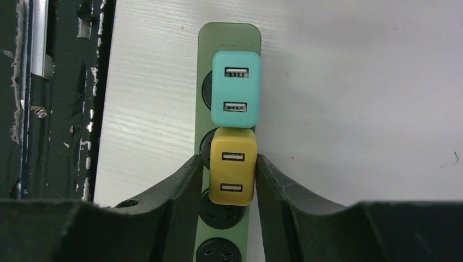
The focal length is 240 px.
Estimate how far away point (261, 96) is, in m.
0.199
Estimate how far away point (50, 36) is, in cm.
20.1
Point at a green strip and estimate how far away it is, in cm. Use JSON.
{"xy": [232, 36], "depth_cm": 16.5}
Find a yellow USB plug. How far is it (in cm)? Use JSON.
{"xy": [233, 144], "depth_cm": 12.8}
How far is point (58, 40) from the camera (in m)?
0.201
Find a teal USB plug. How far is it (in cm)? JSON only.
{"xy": [237, 65], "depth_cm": 12.2}
